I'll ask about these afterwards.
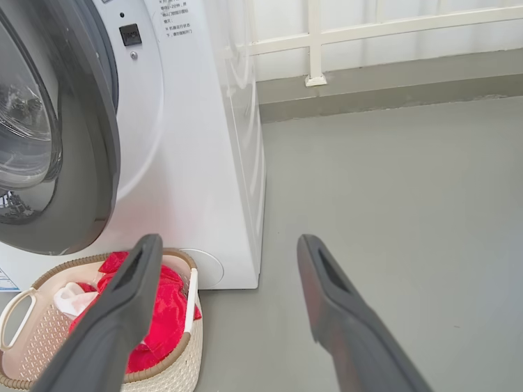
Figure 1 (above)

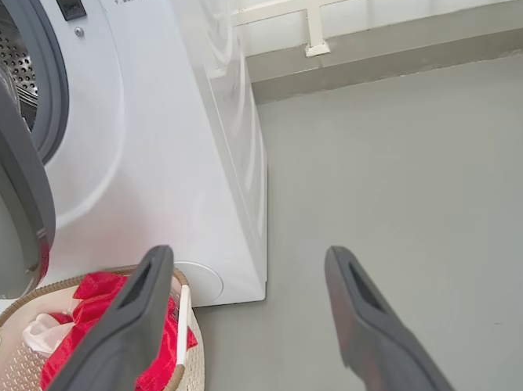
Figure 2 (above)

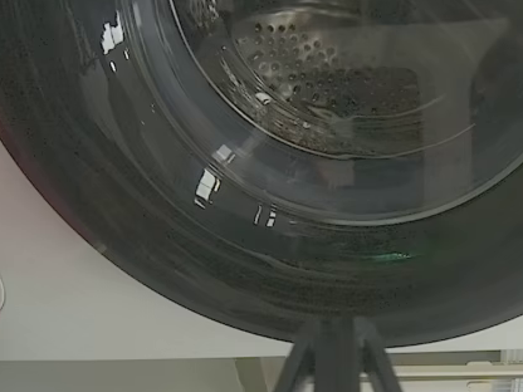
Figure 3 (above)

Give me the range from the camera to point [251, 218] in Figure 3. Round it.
Point [251, 218] in Figure 3 appears at a camera distance of 49 centimeters.
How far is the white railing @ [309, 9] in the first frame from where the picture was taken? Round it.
Looking through the camera, the white railing @ [309, 9] in the first frame is about 110 centimeters away.
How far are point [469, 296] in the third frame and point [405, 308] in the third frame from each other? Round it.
The 3D distance between point [469, 296] in the third frame and point [405, 308] in the third frame comes to 5 centimeters.
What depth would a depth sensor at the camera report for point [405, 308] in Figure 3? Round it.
The estimated depth of point [405, 308] in Figure 3 from the camera is 45 centimeters.
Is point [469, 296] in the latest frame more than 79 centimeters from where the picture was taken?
No
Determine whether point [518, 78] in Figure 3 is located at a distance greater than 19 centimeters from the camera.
Yes
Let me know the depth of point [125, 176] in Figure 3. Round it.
The scene depth at point [125, 176] in Figure 3 is 46 centimeters.
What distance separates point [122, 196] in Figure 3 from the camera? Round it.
The estimated depth of point [122, 196] in Figure 3 from the camera is 46 centimeters.
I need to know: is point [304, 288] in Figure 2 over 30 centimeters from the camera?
Yes
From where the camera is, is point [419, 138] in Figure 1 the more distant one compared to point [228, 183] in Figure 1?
Yes
